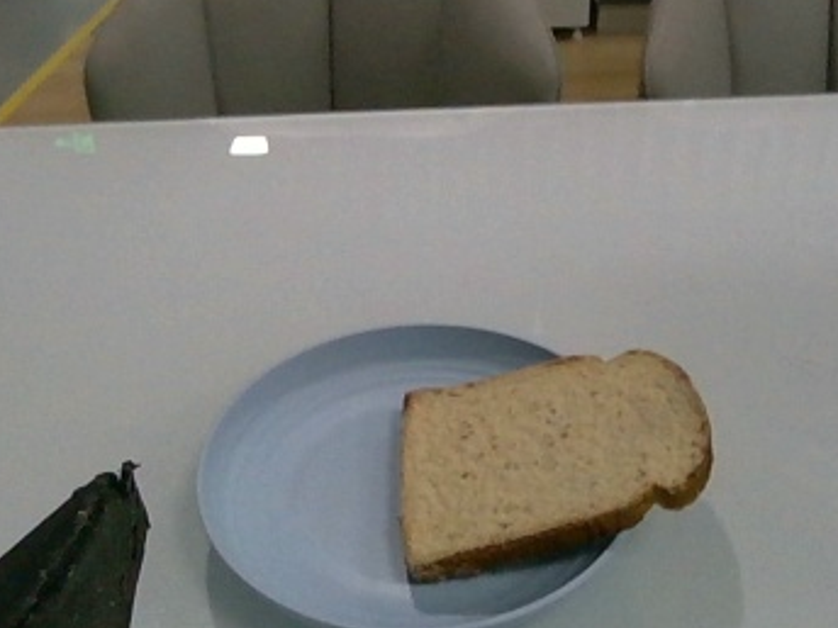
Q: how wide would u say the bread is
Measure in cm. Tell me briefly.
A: Measured across, the bread comes to 14 centimetres.
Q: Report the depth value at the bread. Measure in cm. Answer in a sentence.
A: In this image, the depth of the bread is roughly 42 centimetres.
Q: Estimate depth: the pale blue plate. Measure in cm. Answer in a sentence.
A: From where the picture was taken, the pale blue plate is about 45 centimetres away.
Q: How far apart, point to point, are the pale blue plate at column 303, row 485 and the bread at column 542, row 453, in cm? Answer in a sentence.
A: As the crow flies, the pale blue plate to the bread is 11 centimetres.
